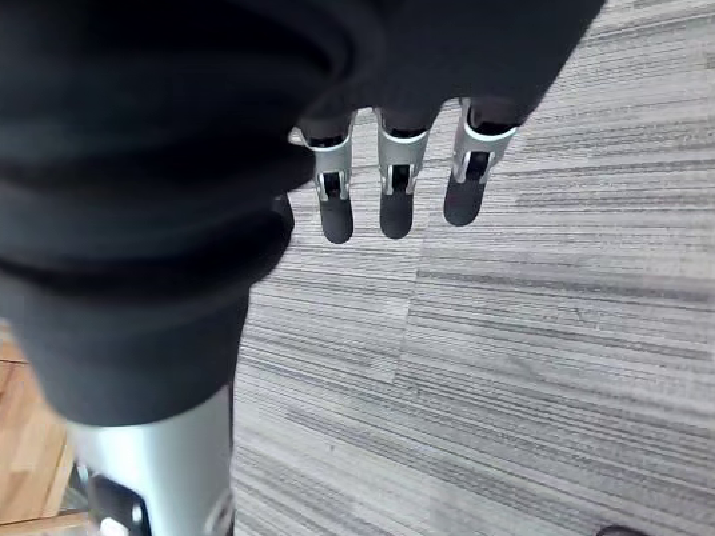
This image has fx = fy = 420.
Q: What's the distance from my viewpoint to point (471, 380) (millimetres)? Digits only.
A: 571
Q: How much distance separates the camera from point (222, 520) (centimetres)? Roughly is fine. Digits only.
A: 8
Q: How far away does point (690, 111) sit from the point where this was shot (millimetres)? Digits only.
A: 532
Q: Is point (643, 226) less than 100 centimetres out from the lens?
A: yes
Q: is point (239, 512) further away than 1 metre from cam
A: no
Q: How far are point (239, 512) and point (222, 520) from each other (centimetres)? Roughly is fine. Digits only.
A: 73
